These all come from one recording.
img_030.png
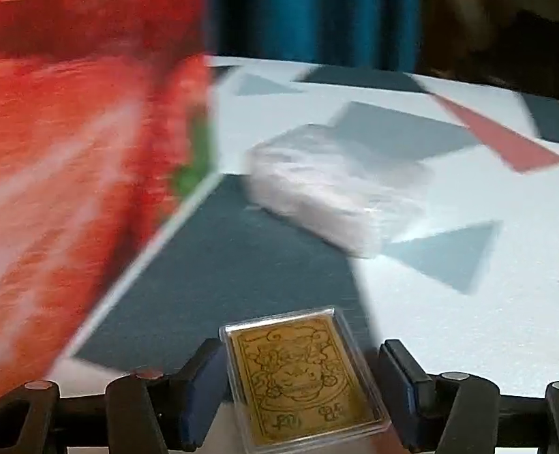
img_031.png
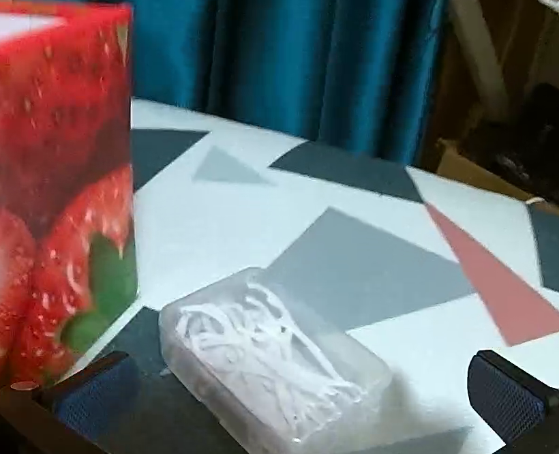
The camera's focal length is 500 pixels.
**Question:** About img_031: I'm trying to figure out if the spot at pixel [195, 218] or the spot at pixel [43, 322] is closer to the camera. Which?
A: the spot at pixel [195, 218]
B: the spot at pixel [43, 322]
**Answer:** B

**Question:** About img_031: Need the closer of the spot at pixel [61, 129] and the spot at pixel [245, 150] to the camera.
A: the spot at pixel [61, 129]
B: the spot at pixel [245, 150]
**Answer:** A

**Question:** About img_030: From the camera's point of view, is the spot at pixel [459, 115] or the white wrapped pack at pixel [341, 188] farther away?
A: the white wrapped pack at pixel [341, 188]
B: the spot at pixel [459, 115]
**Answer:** B

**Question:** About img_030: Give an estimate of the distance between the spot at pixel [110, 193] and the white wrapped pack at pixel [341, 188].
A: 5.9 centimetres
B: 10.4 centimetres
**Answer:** B

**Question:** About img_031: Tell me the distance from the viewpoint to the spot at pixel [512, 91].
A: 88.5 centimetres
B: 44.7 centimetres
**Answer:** A

